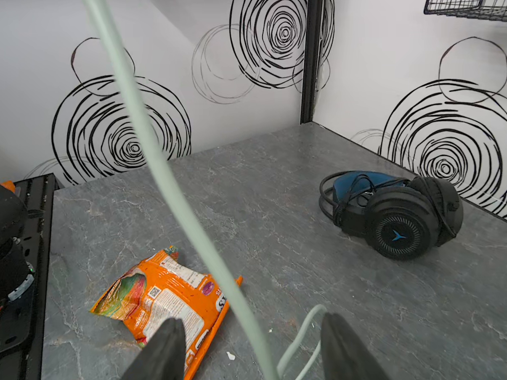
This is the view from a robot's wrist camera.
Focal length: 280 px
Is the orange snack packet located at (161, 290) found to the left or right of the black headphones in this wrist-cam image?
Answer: left
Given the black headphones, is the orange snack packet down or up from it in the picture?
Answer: down
